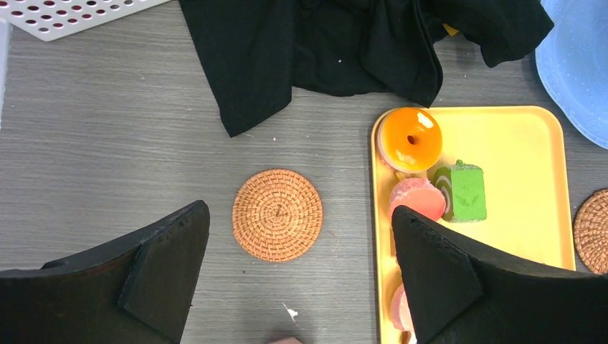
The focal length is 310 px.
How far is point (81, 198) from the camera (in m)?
0.33
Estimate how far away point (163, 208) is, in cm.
33.0
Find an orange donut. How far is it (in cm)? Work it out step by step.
Position in the image: (410, 139)
Edges: (409, 107), (409, 173)
Size in the image = 173 − 107 = 66 px
Real size ≈ 6.7 cm
Distance from the camera = focal length × real size ÷ size in the image = 310 × 6.7 ÷ 66 = 31.5 cm
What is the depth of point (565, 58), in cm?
36.1
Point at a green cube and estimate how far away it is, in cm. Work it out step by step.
Position in the image: (459, 178)
Edges: (456, 163), (461, 221)
Size in the image = √((461 − 456)² + (221 − 163)²) = 58 px
Real size ≈ 5.7 cm
Distance from the camera = focal length × real size ÷ size in the image = 310 × 5.7 ÷ 58 = 30.5 cm
